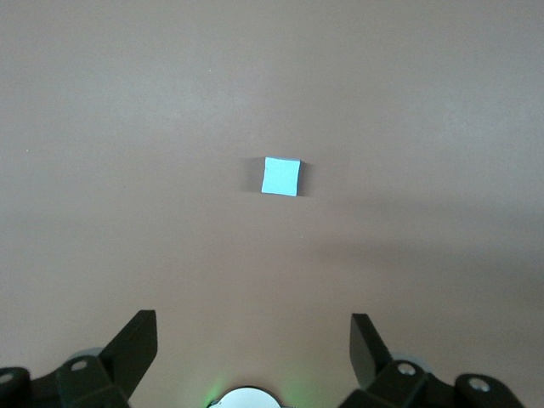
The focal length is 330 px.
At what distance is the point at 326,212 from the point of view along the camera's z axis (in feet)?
2.04

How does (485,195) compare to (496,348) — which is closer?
(485,195)

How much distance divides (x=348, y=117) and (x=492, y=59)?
0.26 m

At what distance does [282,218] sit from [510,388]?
57.8cm

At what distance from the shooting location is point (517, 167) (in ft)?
1.95

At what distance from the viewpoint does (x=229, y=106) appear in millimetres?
597

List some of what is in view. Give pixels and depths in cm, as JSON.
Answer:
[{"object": "blue block", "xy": [280, 176], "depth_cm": 55.2}]

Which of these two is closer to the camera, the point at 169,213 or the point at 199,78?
the point at 199,78

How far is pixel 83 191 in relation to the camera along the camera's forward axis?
634mm

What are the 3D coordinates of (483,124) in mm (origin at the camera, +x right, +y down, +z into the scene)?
(373, -149, 584)

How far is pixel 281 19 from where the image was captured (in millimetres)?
567

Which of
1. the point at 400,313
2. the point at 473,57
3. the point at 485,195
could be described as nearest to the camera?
the point at 473,57

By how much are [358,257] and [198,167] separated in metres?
0.35

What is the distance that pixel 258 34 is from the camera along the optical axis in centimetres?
57.3

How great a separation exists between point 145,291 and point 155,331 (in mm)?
564

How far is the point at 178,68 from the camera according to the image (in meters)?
0.59

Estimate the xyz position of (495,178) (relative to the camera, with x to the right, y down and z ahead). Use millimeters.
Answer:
(404, -54, 599)

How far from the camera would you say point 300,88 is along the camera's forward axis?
23.09 inches
